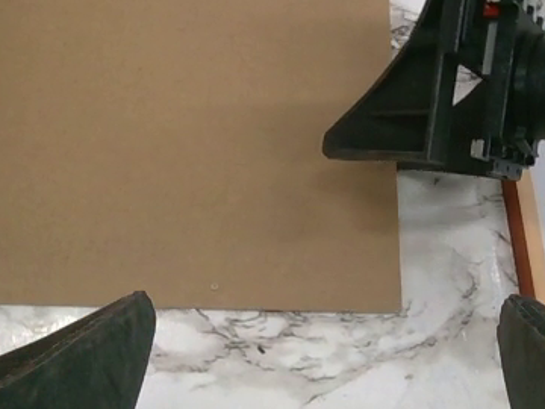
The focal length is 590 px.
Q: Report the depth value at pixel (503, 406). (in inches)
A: 15.2 inches
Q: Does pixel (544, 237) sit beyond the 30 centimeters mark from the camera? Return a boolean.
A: true
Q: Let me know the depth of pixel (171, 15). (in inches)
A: 16.8 inches
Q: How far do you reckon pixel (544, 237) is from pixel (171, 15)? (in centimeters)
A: 31.4 centimeters
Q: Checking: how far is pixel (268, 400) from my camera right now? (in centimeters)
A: 36.4 centimeters
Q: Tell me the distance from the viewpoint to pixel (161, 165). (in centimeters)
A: 39.3 centimeters
